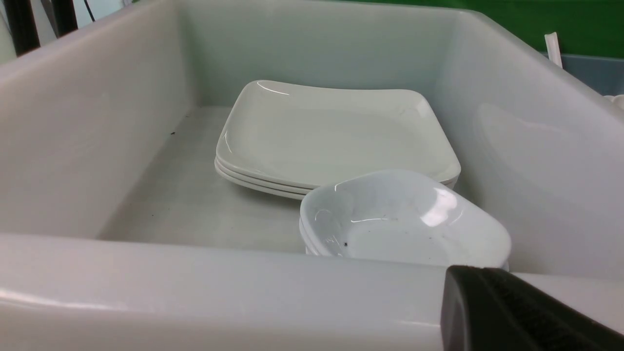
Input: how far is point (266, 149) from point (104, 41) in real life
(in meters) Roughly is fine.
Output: approx. 0.17 m
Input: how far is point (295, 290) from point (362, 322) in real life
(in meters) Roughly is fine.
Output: approx. 0.02 m
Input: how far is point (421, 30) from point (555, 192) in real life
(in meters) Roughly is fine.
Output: approx. 0.32 m
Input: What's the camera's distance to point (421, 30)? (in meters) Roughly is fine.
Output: approx. 0.56 m
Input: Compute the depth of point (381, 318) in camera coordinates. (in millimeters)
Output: approx. 124 mm
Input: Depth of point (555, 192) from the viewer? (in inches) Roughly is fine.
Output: approx. 12 in
